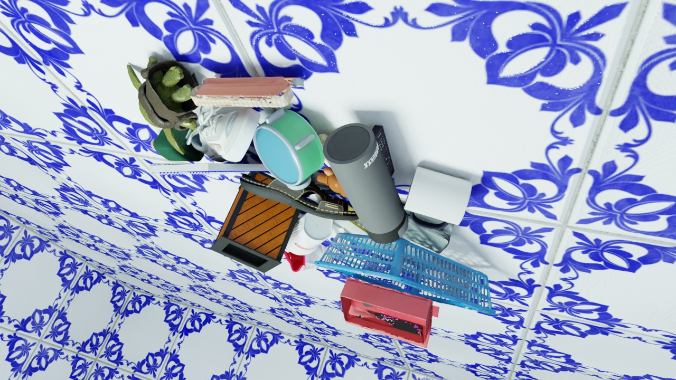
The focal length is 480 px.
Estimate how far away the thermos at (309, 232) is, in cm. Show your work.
Edges: (313, 215), (298, 255)
Physical size parallel to the image plane ≈ 10.3 cm
Size in the image = √((313 - 298)² + (255 - 215)²) = 43 px
Depth = focal length · physical size / size in the image = 480 · 10.3 / 43 = 115.0 cm
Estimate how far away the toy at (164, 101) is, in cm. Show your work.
Edges: (154, 56), (188, 160)
Physical size parallel to the image plane ≈ 18.9 cm
Size in the image = √((188 - 154)² + (160 - 56)²) = 109 px
Depth = focal length · physical size / size in the image = 480 · 18.9 / 109 = 83.2 cm
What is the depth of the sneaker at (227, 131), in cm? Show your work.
Edges: (187, 136), (253, 136)
Physical size parallel to the image plane ≈ 11.9 cm
Size in the image = 253 - 187 = 66 px
Depth = focal length · physical size / size in the image = 480 · 11.9 / 66 = 86.5 cm
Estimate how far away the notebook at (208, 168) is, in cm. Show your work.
Edges: (149, 169), (265, 167)
Physical size parallel to the image plane ≈ 23.3 cm
Size in the image = √((265 - 149)² + (169 - 167)²) = 116 px
Depth = focal length · physical size / size in the image = 480 · 23.3 / 116 = 96.4 cm
